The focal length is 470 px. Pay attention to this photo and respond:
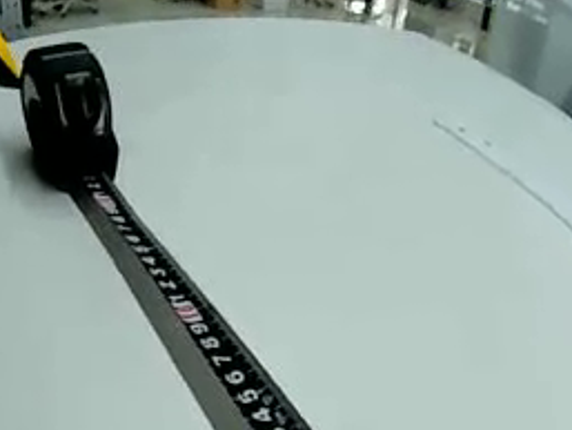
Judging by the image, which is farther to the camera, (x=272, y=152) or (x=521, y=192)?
(x=521, y=192)

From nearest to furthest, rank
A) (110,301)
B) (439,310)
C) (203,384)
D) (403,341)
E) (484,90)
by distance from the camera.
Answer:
1. (203,384)
2. (110,301)
3. (403,341)
4. (439,310)
5. (484,90)

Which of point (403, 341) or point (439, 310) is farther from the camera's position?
point (439, 310)

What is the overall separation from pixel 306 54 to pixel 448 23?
5.324 m

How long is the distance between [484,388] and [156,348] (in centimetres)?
16.7

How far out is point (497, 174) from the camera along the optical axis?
17.50 inches

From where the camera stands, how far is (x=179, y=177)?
0.306 metres

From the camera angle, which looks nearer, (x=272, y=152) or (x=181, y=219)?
(x=181, y=219)

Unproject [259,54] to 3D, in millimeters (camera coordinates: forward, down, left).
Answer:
(592, -208, 23)

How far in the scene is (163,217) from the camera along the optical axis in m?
0.268

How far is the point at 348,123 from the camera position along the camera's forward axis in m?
0.445

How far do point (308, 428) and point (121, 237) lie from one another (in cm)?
13.6

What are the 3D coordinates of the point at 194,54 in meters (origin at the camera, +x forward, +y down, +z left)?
(0.553, -0.199, 0.099)

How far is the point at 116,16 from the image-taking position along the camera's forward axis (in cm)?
363.5

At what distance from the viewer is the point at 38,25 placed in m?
3.366

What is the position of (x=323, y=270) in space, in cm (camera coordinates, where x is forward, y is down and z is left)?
(25.9, 3.0, -2.1)

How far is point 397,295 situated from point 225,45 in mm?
459

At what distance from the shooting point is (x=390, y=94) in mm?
561

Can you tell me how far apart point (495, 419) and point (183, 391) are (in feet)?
0.507

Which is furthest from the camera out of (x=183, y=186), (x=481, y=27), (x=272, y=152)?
(x=481, y=27)

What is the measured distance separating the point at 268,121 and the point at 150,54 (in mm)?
219

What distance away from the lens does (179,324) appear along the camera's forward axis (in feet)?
0.628

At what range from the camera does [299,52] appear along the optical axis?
0.638 m
